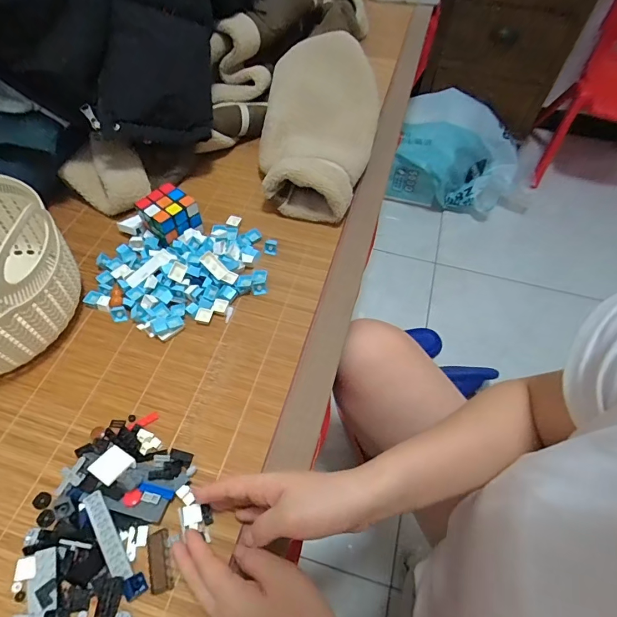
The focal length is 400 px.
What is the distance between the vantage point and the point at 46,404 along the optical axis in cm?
44.0

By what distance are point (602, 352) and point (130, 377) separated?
0.455 metres

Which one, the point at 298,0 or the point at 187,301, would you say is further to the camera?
the point at 298,0

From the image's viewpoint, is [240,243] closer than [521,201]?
Yes

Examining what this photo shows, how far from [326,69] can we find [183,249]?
0.414 metres

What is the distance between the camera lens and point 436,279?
3.791 ft

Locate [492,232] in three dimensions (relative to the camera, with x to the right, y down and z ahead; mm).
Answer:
(603, -248, 1307)

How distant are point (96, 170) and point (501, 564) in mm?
667

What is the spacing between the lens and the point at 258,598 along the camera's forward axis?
0.292m

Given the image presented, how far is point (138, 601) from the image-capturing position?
1.129ft

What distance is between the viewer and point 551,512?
251 mm

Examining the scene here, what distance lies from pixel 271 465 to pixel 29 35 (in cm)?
57.9

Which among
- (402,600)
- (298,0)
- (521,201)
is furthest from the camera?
(521,201)

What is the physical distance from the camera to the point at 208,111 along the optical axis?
0.643 meters

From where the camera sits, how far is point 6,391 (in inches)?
17.68

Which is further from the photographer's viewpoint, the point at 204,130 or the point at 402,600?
the point at 402,600

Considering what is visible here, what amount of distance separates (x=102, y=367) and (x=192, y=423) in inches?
5.25

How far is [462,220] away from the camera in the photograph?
4.179ft

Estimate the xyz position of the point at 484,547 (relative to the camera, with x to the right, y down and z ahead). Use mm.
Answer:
(136, 185, 309)

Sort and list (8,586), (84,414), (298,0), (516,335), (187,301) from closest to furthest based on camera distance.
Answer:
(8,586)
(84,414)
(187,301)
(298,0)
(516,335)

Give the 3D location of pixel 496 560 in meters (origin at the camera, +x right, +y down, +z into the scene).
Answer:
(0.134, 0.180, 0.285)

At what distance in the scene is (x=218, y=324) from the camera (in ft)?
1.634

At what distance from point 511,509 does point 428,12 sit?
1.215 metres
